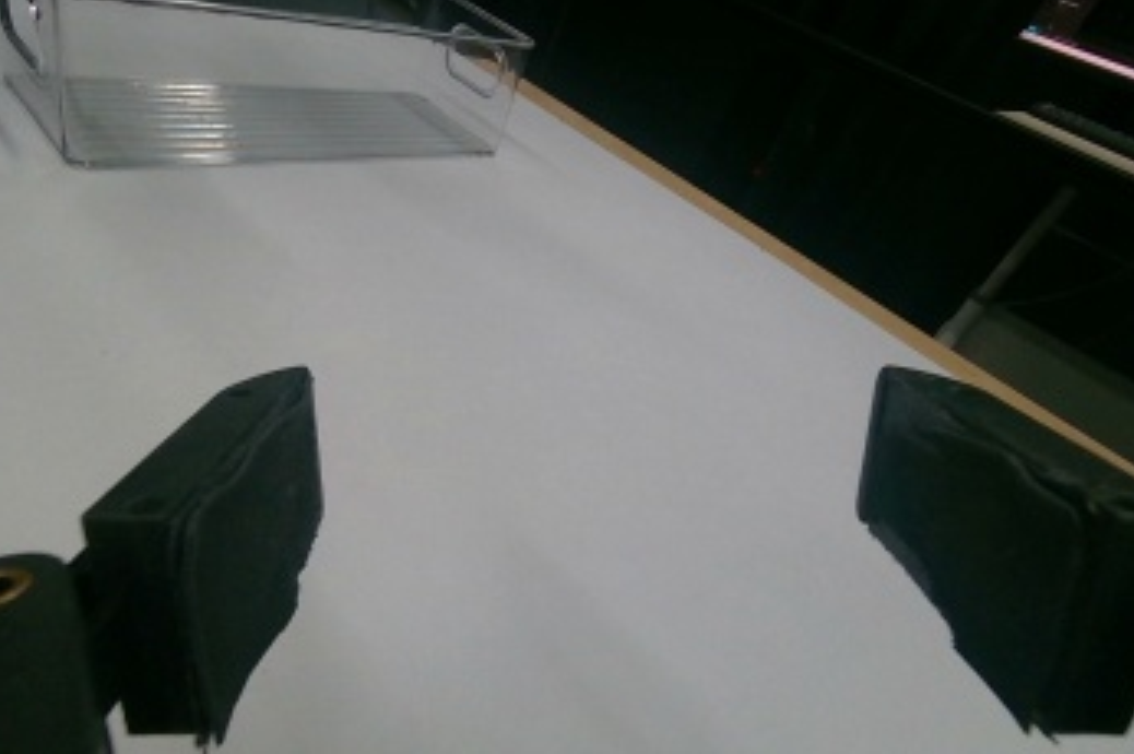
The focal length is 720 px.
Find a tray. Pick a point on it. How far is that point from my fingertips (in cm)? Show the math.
Where the fingertips would meet: pixel (582, 402), depth ~ 11.2 cm
Tray: pixel (181, 63), depth ~ 30.8 cm
Ahead = object depth - fingertip depth = 30.8 - 11.2 = 19.6 cm
Right of the fingertips ~ -15.8 cm
Down from the fingertips ~ -13.5 cm
Straight-line distance = sqrt(ahead**2 + right**2 + down**2) = sqrt(19.6**2 + (-15.8)**2 + (-13.5)**2) = 28.6 cm
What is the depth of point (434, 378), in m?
0.265
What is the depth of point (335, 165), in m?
0.381
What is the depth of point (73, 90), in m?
0.288
